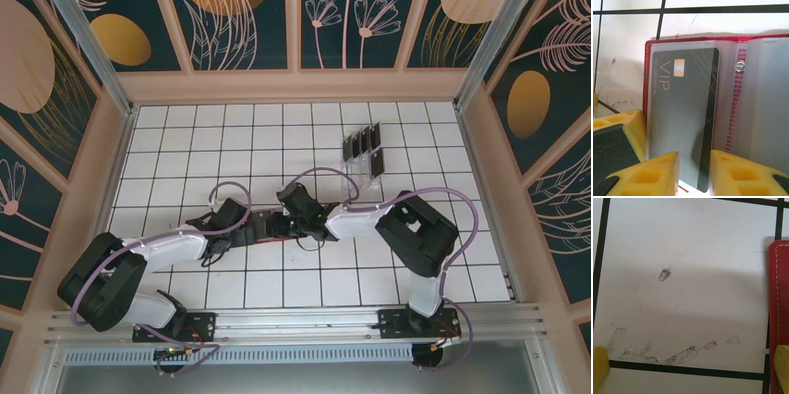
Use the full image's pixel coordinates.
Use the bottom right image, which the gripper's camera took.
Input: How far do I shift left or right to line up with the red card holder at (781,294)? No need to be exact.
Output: 5 cm to the right
